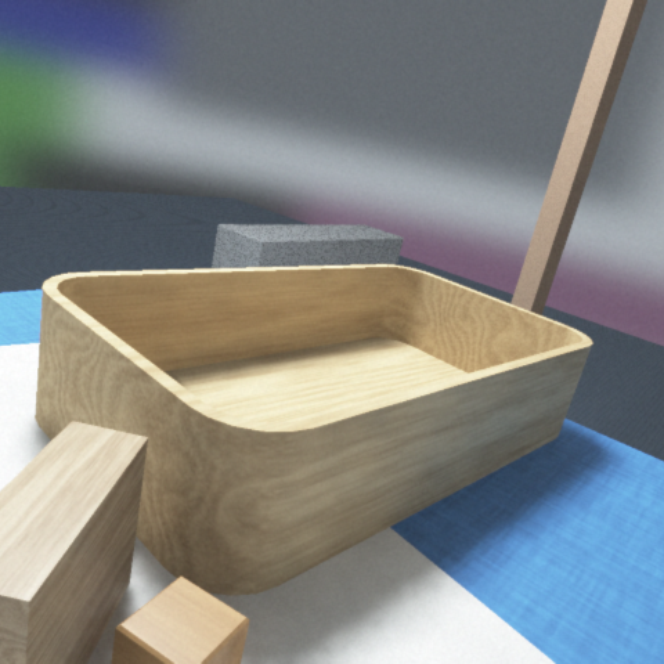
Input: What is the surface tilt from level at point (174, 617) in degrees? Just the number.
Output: 0
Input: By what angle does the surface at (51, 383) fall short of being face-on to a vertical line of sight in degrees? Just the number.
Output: 90
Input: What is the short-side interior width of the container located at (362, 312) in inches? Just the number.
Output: 6.9
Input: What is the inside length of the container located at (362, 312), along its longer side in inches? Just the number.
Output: 12.6
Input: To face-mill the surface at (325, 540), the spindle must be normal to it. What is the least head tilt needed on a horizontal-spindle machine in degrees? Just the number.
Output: 0
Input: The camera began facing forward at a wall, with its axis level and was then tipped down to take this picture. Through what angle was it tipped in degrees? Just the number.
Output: 18
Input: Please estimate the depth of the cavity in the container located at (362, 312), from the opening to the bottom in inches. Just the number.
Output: 2.6
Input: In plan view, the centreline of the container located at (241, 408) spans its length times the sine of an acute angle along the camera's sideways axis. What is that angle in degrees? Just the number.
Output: 40
